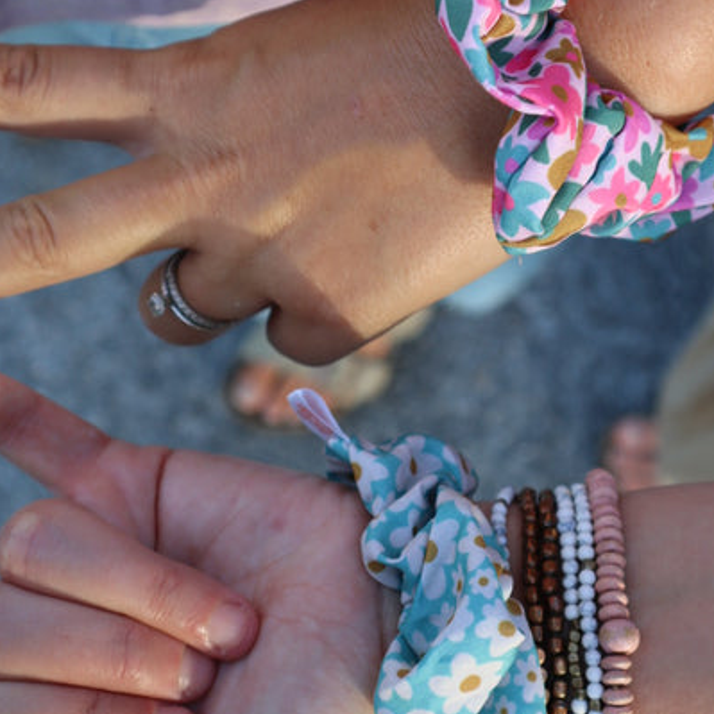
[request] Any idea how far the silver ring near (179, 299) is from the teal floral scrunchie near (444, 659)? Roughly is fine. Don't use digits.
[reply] eleven centimetres
